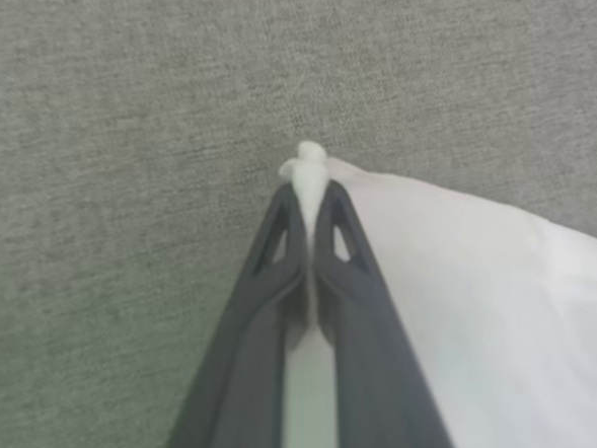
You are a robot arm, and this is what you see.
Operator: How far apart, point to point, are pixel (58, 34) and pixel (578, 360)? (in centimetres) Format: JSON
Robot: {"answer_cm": 17}
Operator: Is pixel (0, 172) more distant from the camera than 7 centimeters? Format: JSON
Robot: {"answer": true}
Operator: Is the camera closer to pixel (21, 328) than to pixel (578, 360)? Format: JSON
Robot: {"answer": true}
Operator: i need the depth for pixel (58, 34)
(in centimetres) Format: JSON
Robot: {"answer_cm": 13}
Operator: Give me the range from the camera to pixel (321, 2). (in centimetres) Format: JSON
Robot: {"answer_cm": 14}
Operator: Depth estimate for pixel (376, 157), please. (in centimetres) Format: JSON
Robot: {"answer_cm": 14}
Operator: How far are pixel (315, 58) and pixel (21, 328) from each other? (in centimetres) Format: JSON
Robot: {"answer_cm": 10}
